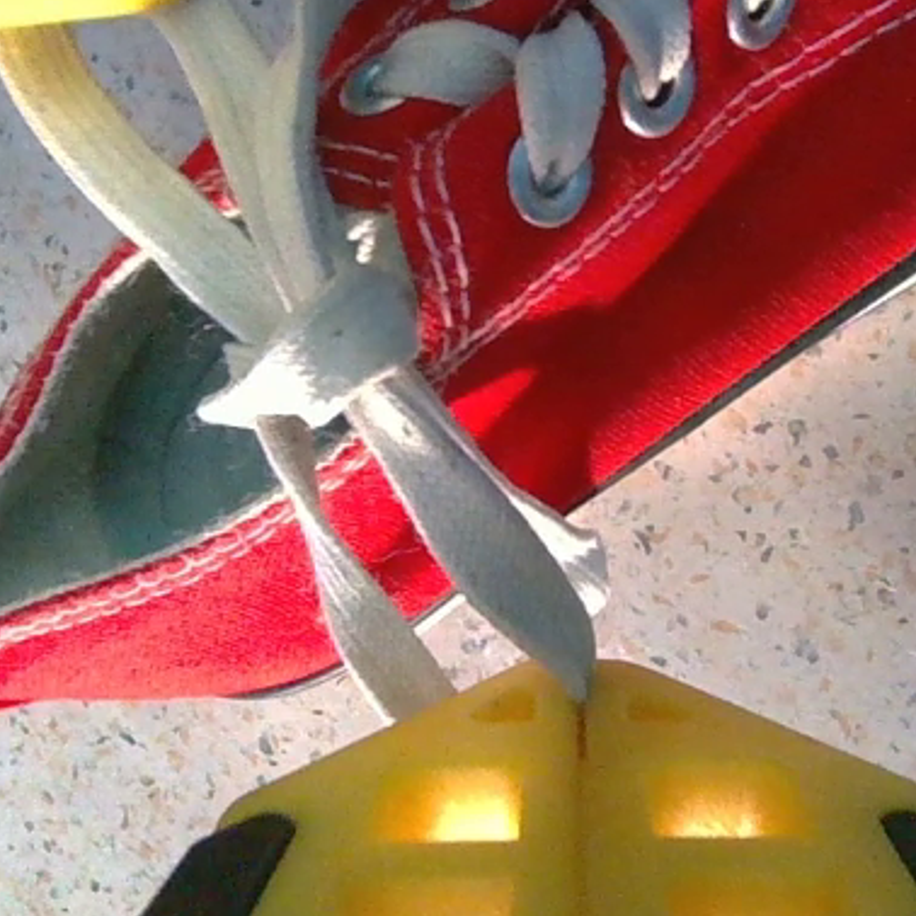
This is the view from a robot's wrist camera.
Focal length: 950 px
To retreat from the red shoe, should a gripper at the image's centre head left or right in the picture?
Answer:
left
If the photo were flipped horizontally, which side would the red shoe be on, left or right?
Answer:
left
